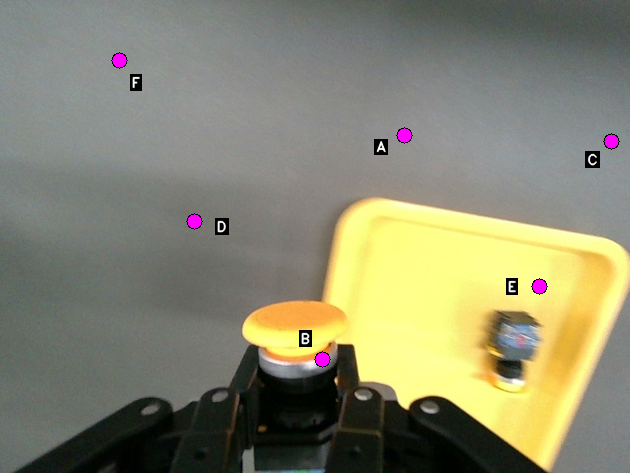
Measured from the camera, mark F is 0.34m away.
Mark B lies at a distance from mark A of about 0.26m.
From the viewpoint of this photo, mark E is 0.38m away.
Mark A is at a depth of 0.35m.
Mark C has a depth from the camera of 0.34m.
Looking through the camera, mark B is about 0.14m away.
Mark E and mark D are 0.35m apart.
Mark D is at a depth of 0.38m.
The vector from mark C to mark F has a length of 0.45m.
